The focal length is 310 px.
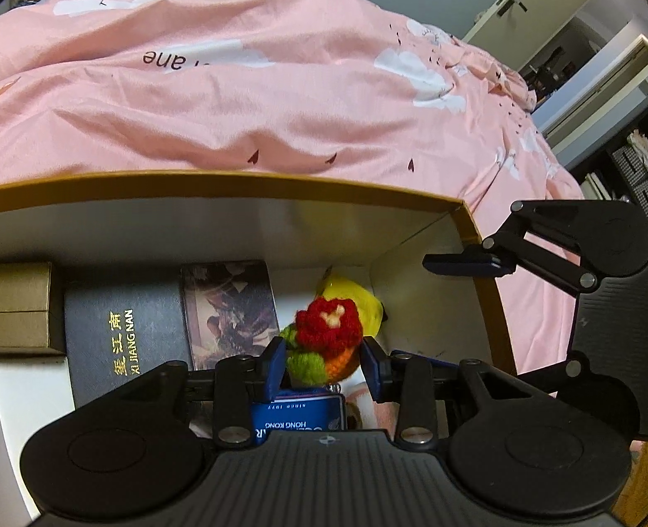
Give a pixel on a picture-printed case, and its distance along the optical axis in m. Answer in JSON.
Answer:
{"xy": [230, 309], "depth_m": 0.179}

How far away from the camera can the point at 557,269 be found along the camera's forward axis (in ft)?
0.375

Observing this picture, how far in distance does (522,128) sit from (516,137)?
0.117 meters

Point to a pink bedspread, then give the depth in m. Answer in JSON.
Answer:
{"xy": [284, 96], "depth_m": 0.258}

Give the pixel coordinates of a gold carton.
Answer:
(18, 309)

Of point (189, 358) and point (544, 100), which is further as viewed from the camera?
point (544, 100)

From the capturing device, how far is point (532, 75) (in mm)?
2967

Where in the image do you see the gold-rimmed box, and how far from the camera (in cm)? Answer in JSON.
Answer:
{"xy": [242, 184], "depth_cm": 11.5}

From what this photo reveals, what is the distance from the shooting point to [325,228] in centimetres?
17.4

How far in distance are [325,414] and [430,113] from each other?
0.452m

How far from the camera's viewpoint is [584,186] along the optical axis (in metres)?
1.452

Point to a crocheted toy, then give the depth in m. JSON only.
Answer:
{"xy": [327, 331], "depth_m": 0.138}

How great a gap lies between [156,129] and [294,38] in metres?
0.222

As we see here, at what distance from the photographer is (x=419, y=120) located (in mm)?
389

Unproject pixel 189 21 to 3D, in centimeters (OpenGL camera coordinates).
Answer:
(-15.6, 28.0, -25.1)

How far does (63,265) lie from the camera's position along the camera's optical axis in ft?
0.403

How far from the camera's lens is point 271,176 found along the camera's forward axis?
0.115m

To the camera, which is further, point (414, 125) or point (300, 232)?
point (414, 125)

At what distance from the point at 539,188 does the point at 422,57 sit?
352 mm

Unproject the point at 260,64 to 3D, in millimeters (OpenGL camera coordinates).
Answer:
(-63, 199, -261)

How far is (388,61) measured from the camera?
41.2cm

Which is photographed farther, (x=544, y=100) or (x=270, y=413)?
(x=544, y=100)

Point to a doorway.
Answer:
(606, 89)
